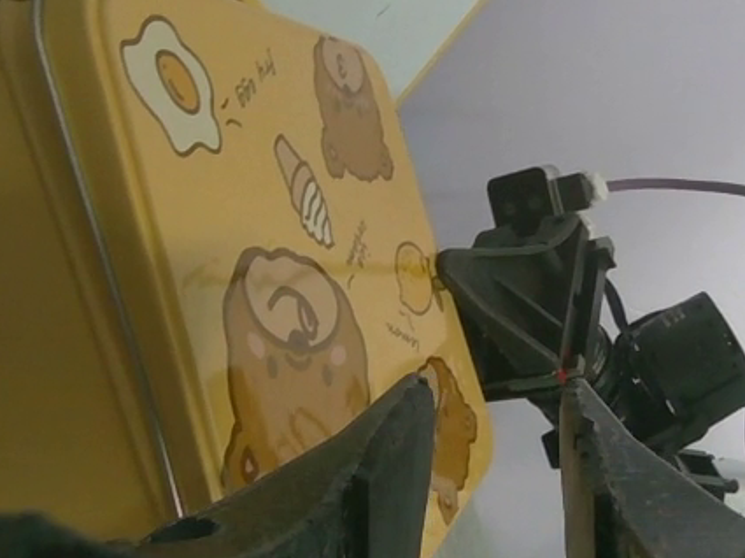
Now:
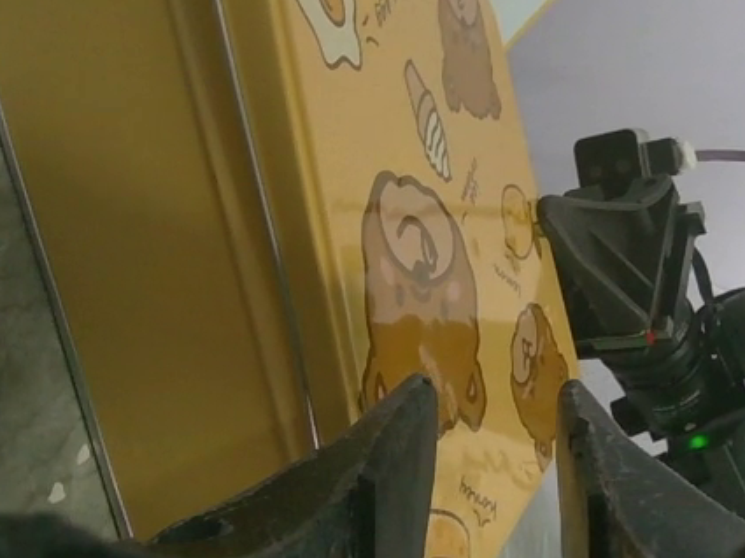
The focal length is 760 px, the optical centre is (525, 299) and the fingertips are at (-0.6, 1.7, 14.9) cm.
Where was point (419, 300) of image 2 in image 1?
[297, 369]
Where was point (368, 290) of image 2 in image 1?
[233, 367]
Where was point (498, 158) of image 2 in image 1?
[391, 217]
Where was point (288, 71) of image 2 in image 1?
[131, 170]
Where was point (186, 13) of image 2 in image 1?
[30, 111]
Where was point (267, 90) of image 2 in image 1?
[110, 191]
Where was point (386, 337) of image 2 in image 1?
[254, 411]
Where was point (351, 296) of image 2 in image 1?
[210, 376]
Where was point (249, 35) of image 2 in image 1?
[89, 139]
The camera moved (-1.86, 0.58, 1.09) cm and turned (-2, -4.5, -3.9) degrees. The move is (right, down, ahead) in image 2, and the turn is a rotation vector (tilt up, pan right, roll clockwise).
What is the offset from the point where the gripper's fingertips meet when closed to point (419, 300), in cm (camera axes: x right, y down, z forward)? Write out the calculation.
In image 1: (297, 369)
Lens distortion: small
Without the rotation = (297, 369) rotated by (2, 4.5, 3.9) degrees = (358, 328)
Parallax in x = 358 - 419 = -61 px
Pixels from centre = 358 - 525 = -167 px
Depth = (focal length * move right - pixels from centre * move ahead) / parallax = (760 * (-1.86) - (-167) * 1.09) / (-61) = (-1413.6 - (-182.03)) / (-61) = -1231.57 / (-61) = 20.2 cm
Right of the camera = (x - centre x) * depth / focal length = (419 - 525) * 20.2 / 760 = -2.8 cm
Down from the camera = (y - centre y) * depth / focal length = (300 - 299) * 20.2 / 760 = 0.0 cm
From the fingertips = (right, down, depth) - fingertips = (-2.8, 0.0, 20.2) - (-0.6, 1.7, 14.9) = (-2.2, -1.7, 5.3) cm
Between the fingers? no
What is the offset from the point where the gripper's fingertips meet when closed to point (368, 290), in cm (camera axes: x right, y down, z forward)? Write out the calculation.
In image 1: (233, 367)
Lens distortion: small
Without the rotation = (233, 367) rotated by (2, 4.5, 3.9) degrees = (297, 321)
Parallax in x = 297 - 368 = -71 px
Pixels from centre = 297 - 525 = -228 px
Depth = (focal length * move right - pixels from centre * move ahead) / parallax = (760 * (-1.86) - (-228) * 1.09) / (-71) = (-1413.6 - (-248.52)) / (-71) = -1165.08 / (-71) = 16.4 cm
Right of the camera = (x - centre x) * depth / focal length = (368 - 525) * 16.4 / 760 = -3.4 cm
Down from the camera = (y - centre y) * depth / focal length = (290 - 299) * 16.4 / 760 = -0.2 cm
From the fingertips = (right, down, depth) - fingertips = (-3.4, -0.2, 16.4) - (-0.6, 1.7, 14.9) = (-2.8, -1.9, 1.5) cm
Between the fingers? no
